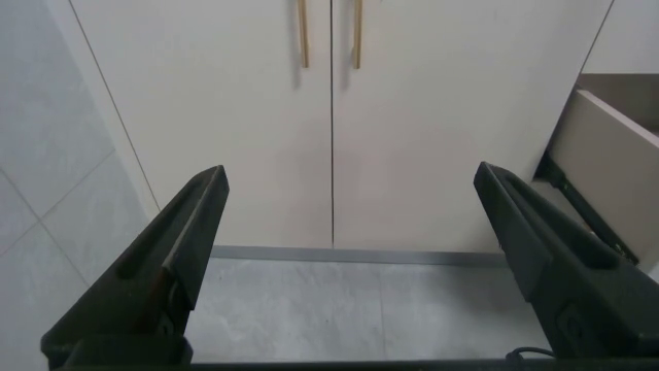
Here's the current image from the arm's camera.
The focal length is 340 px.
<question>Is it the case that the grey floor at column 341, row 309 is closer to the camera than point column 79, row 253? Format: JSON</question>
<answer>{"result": false}</answer>
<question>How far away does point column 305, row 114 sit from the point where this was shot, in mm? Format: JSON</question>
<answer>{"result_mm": 619}</answer>
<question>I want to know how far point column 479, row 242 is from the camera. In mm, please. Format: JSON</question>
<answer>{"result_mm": 832}</answer>
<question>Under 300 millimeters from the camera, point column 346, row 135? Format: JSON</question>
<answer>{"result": false}</answer>
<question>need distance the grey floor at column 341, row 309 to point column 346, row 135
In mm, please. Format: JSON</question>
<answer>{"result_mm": 454}</answer>
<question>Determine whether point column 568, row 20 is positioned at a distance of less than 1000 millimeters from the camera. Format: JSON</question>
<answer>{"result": true}</answer>
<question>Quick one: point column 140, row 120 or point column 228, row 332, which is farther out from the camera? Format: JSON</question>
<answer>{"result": "point column 228, row 332"}</answer>
